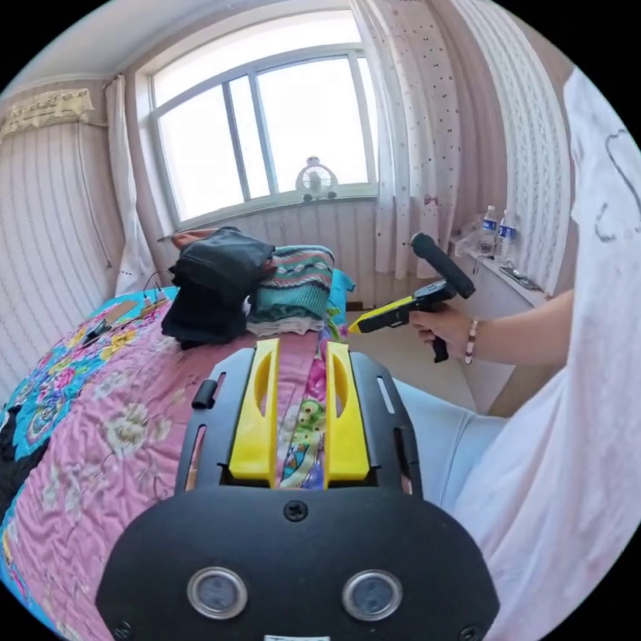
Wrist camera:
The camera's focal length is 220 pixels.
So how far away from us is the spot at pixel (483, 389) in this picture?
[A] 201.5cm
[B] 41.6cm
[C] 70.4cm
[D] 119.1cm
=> [D] 119.1cm
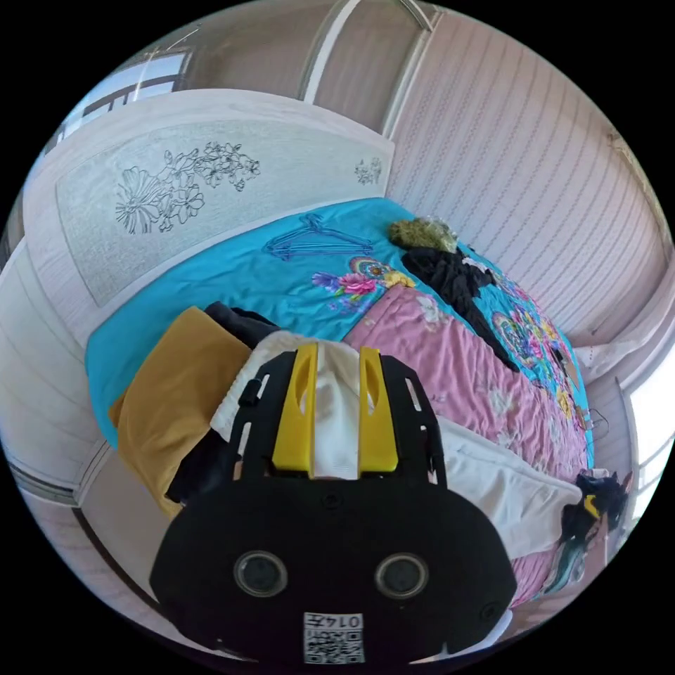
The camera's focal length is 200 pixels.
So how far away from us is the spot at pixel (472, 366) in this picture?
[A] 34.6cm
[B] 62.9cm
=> [B] 62.9cm
